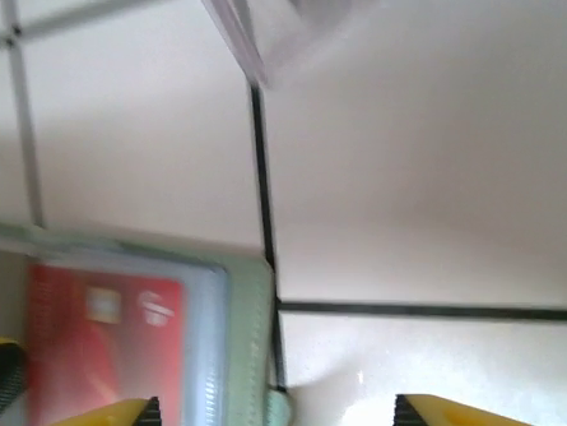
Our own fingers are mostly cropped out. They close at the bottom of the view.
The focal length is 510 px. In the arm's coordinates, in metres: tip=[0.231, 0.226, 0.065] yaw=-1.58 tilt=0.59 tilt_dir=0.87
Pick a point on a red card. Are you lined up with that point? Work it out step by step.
Red card: at (101, 334)
Spot straight below the gripper: (365, 340)
Error right in the image: about -0.091 m
Error up in the image: about -0.006 m
Image right, in the arm's axes = (cos(yaw), sin(yaw)) = (cos(-1.58), sin(-1.58)) = (-0.009, -1.000)
Image up, in the arm's axes = (-sin(yaw), cos(yaw)) = (1.000, -0.009)
Move = error right * image right + error up * image up = -0.091 * (-0.009, -1.000) + (-0.006) * (1.000, -0.009) = (-0.005, 0.091) m
Goal = tip + move = (0.231, 0.226) + (-0.005, 0.091) = (0.226, 0.317) m
Length of the move = sqrt((-0.005)^2 + 0.091^2) = 0.091 m
Lined up (within 0.02 m)? 0.091 >= 0.02, so no
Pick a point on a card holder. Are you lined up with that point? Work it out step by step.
Card holder: at (241, 296)
Spot straight below the gripper: (365, 340)
Error right in the image: about -0.037 m
Error up in the image: about 0.011 m
Image right, in the arm's axes = (cos(yaw), sin(yaw)) = (cos(-1.58), sin(-1.58)) = (-0.009, -1.000)
Image up, in the arm's axes = (-sin(yaw), cos(yaw)) = (1.000, -0.009)
Move = error right * image right + error up * image up = -0.037 * (-0.009, -1.000) + 0.011 * (1.000, -0.009) = (0.011, 0.037) m
Goal = tip + move = (0.231, 0.226) + (0.011, 0.037) = (0.242, 0.263) m
Length of the move = sqrt(0.011^2 + 0.037^2) = 0.039 m
Lined up (within 0.02 m)? 0.039 >= 0.02, so no
